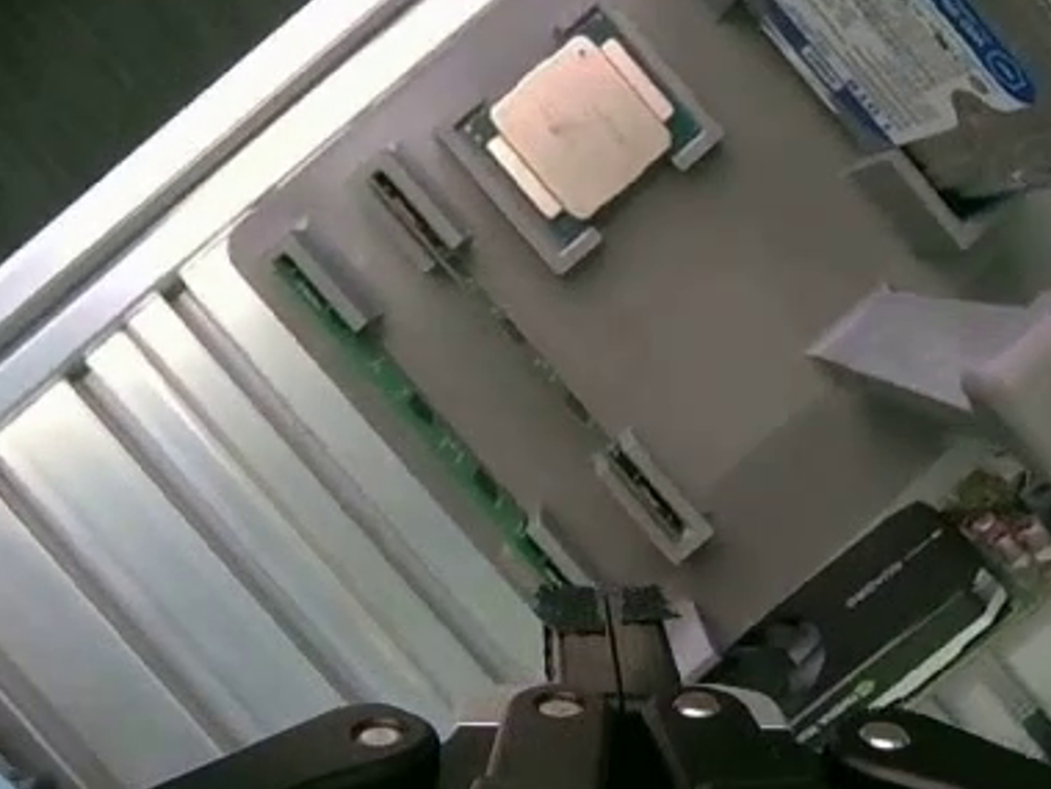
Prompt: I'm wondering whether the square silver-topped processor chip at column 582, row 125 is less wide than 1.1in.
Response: No

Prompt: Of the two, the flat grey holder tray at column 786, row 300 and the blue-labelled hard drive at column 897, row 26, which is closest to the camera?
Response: The blue-labelled hard drive

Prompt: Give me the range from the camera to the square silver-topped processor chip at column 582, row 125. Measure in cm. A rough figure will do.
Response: 32cm

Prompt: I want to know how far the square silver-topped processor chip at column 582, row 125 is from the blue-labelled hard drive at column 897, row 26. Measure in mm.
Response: 99mm

